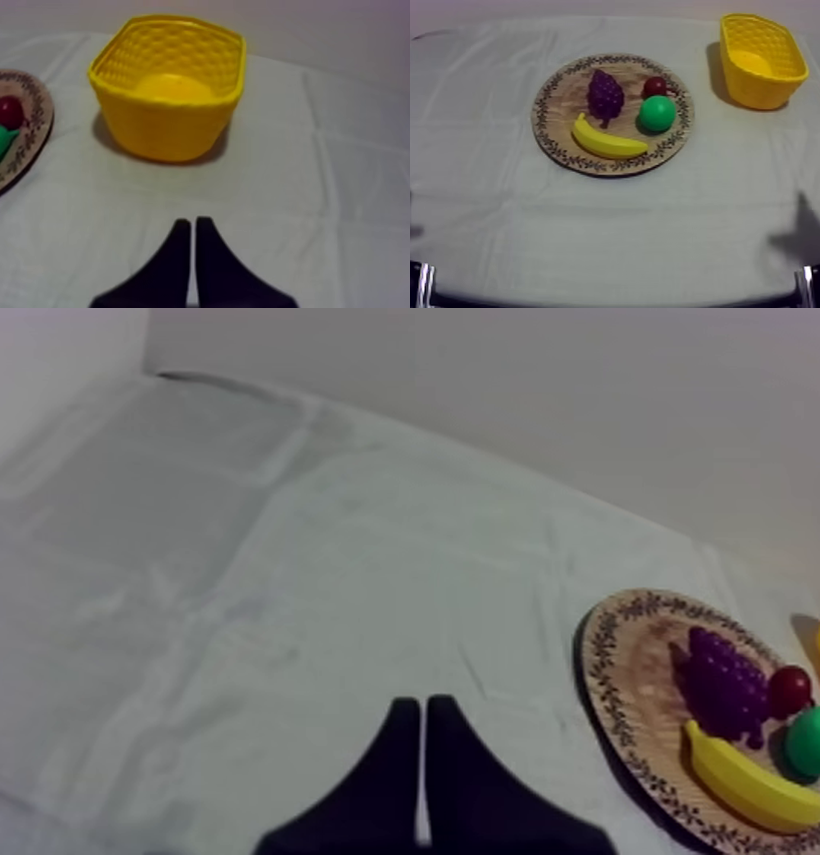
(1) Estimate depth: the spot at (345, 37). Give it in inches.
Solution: 23.6
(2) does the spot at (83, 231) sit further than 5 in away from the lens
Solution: Yes.
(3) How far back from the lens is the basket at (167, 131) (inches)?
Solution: 13.7
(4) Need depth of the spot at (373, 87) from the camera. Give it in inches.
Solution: 25.8
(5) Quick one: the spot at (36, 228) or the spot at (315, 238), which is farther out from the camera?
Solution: spot at (315, 238)
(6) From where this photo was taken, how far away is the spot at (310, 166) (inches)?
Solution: 17.3
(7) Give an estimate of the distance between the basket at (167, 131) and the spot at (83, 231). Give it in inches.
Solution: 5.6
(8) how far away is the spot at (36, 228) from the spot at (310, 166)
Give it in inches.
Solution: 14.4
